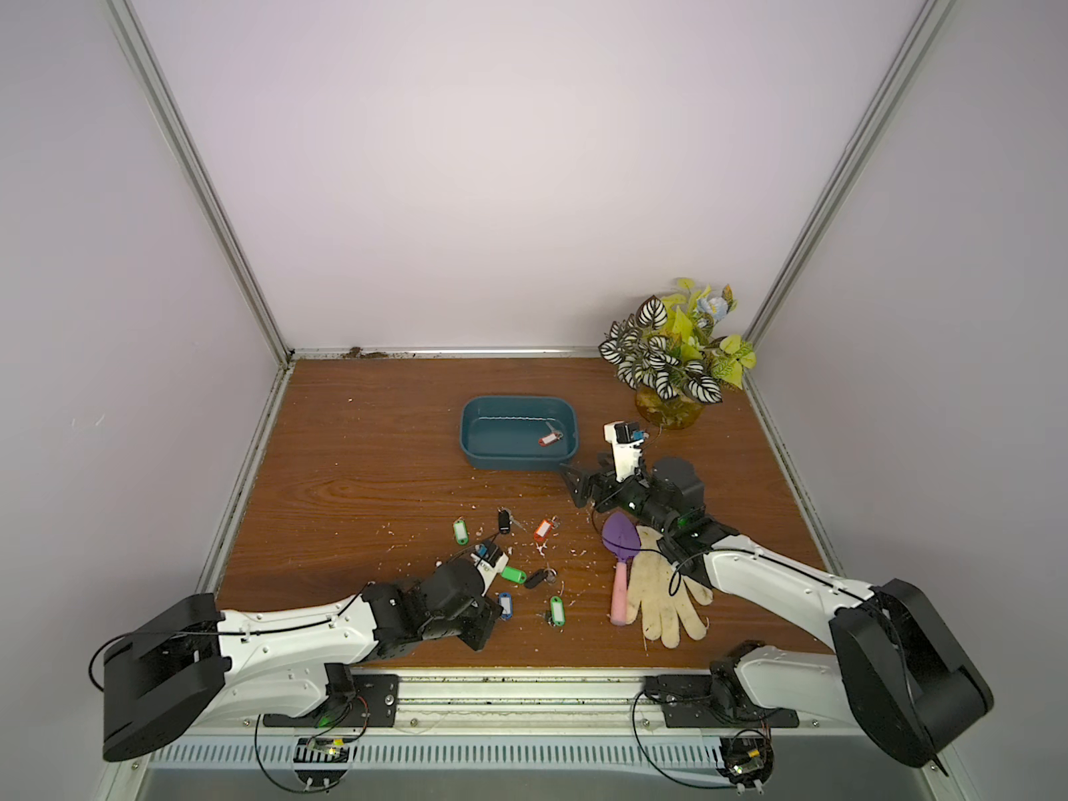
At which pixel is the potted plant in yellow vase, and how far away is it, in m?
(669, 351), 0.906 m
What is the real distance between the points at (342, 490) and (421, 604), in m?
0.43
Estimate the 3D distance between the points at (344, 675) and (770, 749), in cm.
62.9
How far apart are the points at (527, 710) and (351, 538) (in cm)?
43.1
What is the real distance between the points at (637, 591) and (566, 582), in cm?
12.5
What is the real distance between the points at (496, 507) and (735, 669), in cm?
46.7
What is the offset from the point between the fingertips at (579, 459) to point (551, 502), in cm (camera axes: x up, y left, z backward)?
-10.4, 3.2, -12.6
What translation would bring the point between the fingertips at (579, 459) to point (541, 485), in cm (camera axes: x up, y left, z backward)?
-7.4, 5.0, -14.9
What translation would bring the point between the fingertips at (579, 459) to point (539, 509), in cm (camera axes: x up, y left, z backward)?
-11.6, 5.6, -11.6
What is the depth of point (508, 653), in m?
0.80
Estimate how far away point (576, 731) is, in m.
0.73
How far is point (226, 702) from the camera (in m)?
0.51
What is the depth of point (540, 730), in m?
0.73
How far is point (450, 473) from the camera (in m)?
1.02
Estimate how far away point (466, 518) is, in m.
0.95
